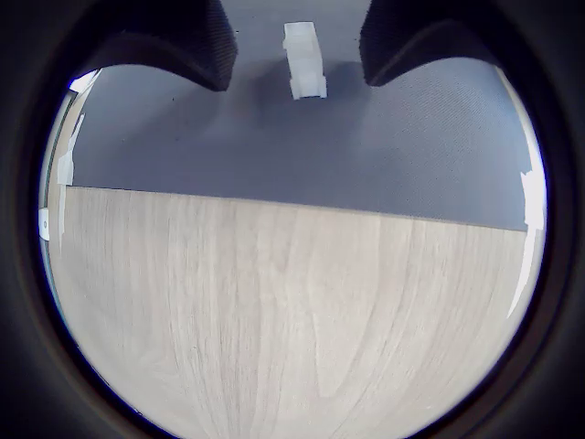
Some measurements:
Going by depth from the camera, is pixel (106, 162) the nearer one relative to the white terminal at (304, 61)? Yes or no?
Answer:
No.
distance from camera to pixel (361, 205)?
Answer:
Roughly 3.2 in.
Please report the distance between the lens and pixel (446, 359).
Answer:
Roughly 2.8 in.
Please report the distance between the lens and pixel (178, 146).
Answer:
Roughly 3.6 in.
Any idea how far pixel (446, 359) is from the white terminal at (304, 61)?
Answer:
Roughly 5.5 in.
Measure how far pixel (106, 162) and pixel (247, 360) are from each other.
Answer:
Roughly 4.7 in.
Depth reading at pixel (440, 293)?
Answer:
Roughly 3.0 in.
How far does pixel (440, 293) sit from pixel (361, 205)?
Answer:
Roughly 1.9 in.
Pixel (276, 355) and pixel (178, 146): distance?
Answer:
Roughly 3.5 in.
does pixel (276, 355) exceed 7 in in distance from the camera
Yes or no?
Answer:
No.
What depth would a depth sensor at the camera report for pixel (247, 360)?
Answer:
Roughly 3.3 in.
